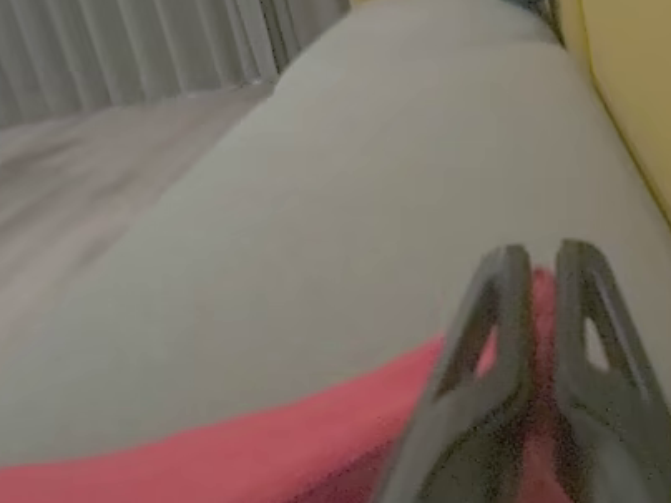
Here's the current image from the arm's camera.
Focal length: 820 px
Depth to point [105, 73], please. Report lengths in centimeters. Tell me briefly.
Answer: The camera sees point [105, 73] at a depth of 384.9 cm.
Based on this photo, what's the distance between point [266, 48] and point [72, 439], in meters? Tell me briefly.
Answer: The distance from point [266, 48] to point [72, 439] is 3.245 m.
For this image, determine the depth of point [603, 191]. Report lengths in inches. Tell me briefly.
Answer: Point [603, 191] sits 26.4 in from the camera.
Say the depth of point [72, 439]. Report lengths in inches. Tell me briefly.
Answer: Point [72, 439] lies at roughly 20.7 in from the camera.
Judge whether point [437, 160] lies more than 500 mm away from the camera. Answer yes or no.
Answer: Yes
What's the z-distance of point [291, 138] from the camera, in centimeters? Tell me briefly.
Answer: From the lens, point [291, 138] is about 104.3 cm away.
